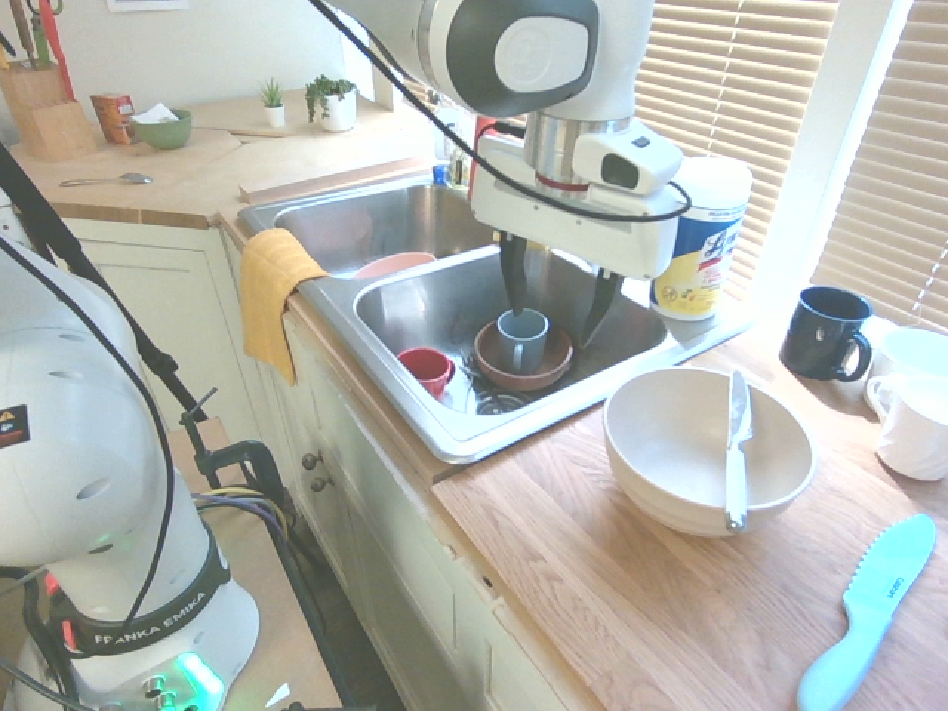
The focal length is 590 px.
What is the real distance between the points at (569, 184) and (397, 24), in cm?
17.1
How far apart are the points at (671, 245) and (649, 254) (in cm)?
1.8
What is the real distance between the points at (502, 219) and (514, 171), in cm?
4.9
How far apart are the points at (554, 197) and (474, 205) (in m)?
0.089
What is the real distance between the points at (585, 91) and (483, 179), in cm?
14.2
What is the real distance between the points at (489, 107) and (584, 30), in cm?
7.4
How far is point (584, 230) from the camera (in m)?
0.492
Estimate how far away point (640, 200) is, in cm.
43.9
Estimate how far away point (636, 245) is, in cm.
46.8
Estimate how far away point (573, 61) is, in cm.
37.8
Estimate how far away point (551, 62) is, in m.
0.371
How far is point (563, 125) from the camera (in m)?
0.432
